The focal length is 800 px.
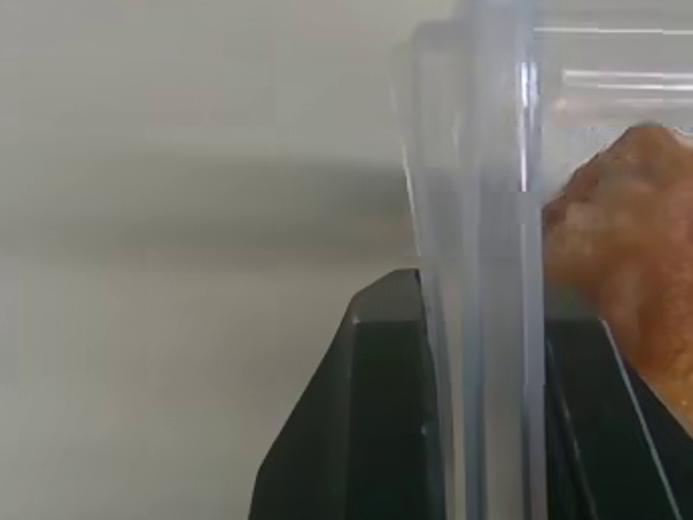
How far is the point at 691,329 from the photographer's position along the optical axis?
0.096 m

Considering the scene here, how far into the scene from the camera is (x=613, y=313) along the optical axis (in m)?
0.098

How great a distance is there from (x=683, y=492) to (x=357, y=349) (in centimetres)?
3.0

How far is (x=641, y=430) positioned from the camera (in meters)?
0.067

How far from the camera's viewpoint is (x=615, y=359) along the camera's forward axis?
73mm

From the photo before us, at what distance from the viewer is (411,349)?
0.074 m

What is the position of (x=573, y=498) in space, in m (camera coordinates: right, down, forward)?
(0.018, 0.019, 0.064)

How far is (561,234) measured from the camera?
0.106m

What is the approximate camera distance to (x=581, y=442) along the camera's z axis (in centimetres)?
6.6

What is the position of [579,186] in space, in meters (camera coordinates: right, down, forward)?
(0.034, -0.011, 0.113)

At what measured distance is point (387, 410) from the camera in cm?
6.8

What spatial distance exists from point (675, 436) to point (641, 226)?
42 mm

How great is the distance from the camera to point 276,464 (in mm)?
68

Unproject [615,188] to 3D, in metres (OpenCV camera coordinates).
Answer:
(0.037, -0.010, 0.108)

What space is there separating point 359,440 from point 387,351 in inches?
0.41
